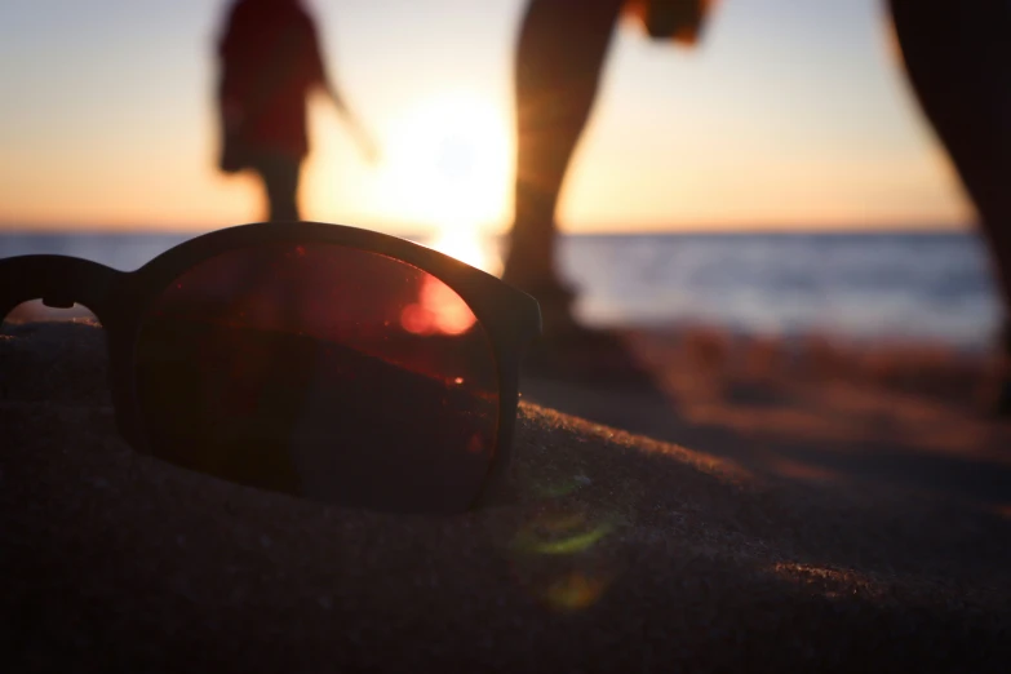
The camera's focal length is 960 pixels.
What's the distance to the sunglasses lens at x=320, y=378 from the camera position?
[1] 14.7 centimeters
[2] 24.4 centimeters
[1]
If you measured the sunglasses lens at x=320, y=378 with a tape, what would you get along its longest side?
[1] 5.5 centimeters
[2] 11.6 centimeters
[1]
